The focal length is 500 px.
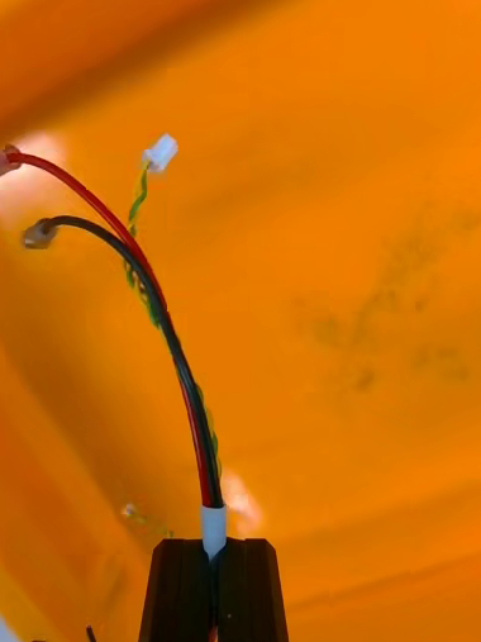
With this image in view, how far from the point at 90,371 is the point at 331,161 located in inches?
5.22

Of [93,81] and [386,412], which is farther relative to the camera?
[386,412]

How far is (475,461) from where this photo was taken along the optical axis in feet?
0.744

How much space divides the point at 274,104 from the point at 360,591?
0.760 ft

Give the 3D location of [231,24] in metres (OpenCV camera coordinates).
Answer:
(-0.003, -0.102, 0.169)

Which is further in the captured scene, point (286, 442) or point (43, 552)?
point (286, 442)

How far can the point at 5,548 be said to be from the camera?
0.586ft

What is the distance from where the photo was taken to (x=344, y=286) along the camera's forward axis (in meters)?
0.200

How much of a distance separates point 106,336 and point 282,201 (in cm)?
9.2

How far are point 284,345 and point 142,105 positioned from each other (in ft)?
0.355

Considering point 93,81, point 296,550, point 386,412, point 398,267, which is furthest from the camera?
point 296,550

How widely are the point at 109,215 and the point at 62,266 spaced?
32 millimetres

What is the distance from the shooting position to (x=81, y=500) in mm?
232

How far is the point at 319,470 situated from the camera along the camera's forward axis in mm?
231

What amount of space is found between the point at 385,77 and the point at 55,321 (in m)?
0.159

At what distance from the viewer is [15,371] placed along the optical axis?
0.218m

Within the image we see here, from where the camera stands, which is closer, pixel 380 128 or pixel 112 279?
pixel 380 128

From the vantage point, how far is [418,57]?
171 mm

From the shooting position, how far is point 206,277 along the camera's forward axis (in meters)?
0.201

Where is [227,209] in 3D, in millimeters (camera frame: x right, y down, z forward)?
(-5, -43, 191)

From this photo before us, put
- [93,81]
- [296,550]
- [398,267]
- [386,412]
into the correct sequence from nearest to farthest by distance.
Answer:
1. [93,81]
2. [398,267]
3. [386,412]
4. [296,550]

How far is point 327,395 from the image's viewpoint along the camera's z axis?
0.218m

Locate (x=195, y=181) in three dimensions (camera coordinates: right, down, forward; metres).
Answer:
(-0.017, -0.053, 0.188)
